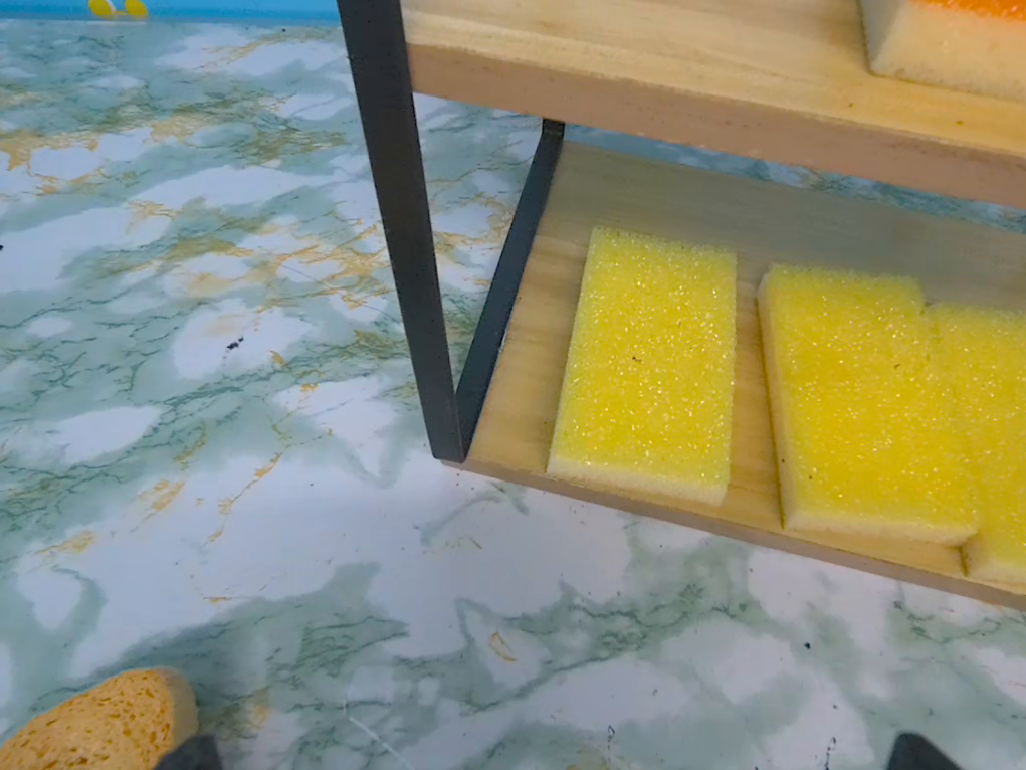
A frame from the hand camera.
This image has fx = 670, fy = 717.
Input: Relative to the photo, should the yellow sponge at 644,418 be pushed down or up so it arrives at the bottom board at 624,192?
[1] up [2] down
Output: [1]
Input: In terms of width, is the yellow sponge larger than 10cm?
[1] No [2] Yes
Output: [1]
